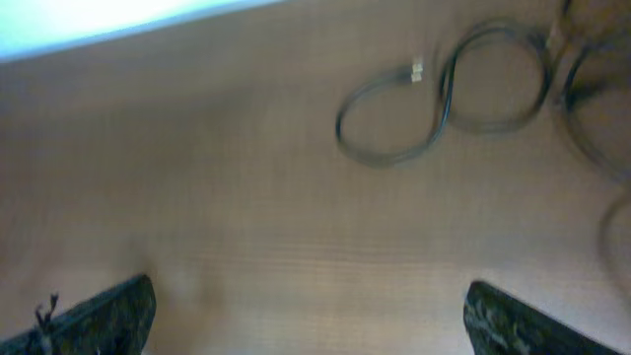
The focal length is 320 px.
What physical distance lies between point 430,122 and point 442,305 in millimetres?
224

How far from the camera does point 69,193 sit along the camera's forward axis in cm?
55.0

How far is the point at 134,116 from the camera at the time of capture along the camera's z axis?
0.547m

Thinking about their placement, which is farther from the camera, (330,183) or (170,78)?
(170,78)

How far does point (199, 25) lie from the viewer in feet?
1.809

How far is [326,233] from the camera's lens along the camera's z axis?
1.378 feet

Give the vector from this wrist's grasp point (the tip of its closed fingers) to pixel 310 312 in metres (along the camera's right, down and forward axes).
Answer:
(-0.003, 0.137, 0.310)

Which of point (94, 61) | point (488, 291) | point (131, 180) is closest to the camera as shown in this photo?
point (488, 291)

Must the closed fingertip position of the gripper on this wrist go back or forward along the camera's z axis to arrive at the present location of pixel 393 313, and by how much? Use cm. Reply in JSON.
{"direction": "forward", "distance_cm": 28.5}

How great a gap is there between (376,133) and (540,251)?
0.767 feet

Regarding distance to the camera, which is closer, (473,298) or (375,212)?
(473,298)

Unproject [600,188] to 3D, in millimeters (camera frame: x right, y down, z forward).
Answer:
(319, 13, 351)

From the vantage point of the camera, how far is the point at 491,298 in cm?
8.1

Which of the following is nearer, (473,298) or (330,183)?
(473,298)

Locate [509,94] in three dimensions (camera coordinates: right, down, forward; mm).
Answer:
(245, -103, 396)

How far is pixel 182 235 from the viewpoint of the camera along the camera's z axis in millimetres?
475

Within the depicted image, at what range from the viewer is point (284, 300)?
0.417m

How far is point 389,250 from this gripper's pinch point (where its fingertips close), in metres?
0.320

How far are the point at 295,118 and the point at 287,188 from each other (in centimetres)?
10.3

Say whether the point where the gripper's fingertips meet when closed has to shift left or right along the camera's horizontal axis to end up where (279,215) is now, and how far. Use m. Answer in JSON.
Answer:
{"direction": "left", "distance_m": 0.046}

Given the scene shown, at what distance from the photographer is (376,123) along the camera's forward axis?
433 mm

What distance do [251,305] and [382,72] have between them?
36.4 centimetres

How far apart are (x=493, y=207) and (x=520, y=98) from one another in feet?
0.464

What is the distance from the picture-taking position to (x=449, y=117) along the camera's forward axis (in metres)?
0.409

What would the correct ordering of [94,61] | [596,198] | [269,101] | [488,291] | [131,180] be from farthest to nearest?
[94,61] > [131,180] > [269,101] > [596,198] > [488,291]

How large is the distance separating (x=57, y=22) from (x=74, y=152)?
0.234 meters

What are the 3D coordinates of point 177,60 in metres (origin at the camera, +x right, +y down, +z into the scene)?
(-0.232, -0.200, 0.548)
